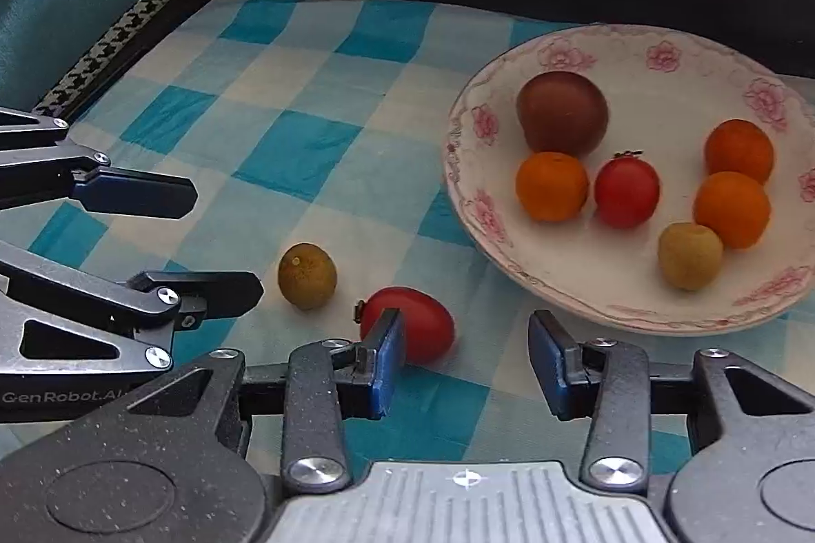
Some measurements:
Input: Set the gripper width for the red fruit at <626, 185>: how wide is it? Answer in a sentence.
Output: It's about 26mm across.
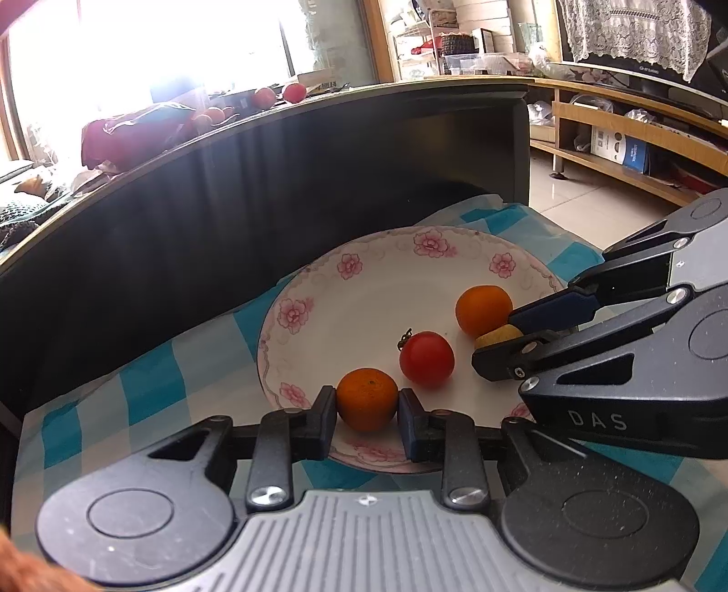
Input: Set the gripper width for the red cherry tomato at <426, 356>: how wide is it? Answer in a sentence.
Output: It's about 29mm across.
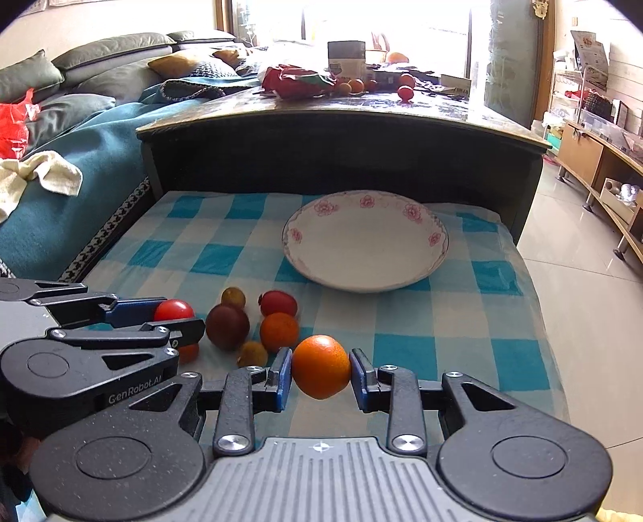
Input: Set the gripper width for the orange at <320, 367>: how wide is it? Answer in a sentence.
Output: It's about 26mm across.
